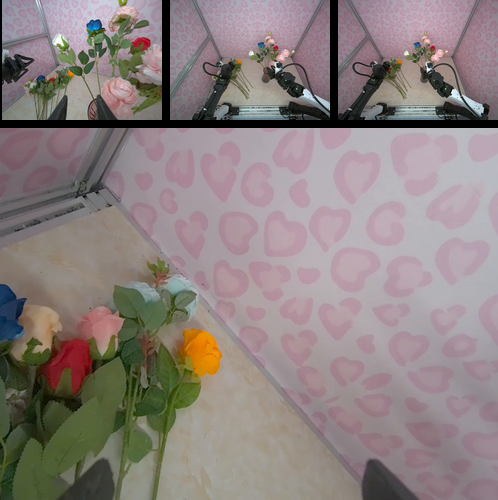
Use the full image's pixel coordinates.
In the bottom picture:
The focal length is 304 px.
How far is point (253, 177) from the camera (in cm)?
46.7
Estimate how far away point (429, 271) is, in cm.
44.3
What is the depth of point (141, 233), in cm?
56.8
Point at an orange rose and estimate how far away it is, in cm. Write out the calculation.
Position in the image: (201, 353)
Edges: (179, 349), (221, 357)
Span in pixels = sqrt((221 - 179)^2 + (357 - 349)^2) = 43 px
Actual span ≈ 6.4 cm
Distance = focal length * actual span / span in pixels = 304 * 6.4 / 43 = 45.2 cm
